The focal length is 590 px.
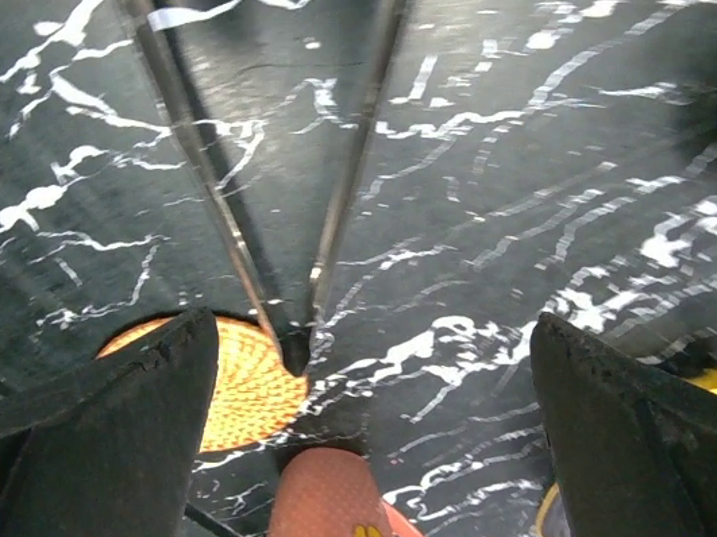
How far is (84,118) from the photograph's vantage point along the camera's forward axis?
8.06 inches

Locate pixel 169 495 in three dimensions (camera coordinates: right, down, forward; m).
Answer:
(-0.038, 0.046, 0.120)

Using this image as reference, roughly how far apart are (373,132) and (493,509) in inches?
13.55

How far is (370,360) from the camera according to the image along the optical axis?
31.2 cm

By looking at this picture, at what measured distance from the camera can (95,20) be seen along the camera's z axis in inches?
7.23

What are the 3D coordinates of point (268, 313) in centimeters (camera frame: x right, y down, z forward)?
(-4.2, 2.1, 27.8)

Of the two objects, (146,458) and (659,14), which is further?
(659,14)

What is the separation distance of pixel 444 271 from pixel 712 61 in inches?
5.47

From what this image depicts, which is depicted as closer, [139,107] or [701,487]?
[701,487]

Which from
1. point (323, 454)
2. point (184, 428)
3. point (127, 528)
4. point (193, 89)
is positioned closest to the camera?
point (127, 528)

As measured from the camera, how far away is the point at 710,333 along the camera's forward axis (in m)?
0.336

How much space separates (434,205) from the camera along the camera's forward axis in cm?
24.8

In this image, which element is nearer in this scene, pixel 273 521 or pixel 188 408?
pixel 188 408

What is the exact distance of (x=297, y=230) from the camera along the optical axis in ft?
0.816

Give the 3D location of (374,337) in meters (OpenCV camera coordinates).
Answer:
(0.009, 0.035, 0.300)

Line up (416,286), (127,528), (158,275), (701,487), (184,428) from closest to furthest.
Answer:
(701,487)
(127,528)
(184,428)
(158,275)
(416,286)

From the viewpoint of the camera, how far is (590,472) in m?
0.106

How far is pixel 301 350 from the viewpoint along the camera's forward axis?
29.7cm

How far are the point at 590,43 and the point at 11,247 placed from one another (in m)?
0.237

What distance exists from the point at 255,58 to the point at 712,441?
17.7 cm

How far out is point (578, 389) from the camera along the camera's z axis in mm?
112

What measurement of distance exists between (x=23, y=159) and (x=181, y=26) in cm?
7.8

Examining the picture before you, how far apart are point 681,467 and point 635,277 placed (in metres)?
0.243
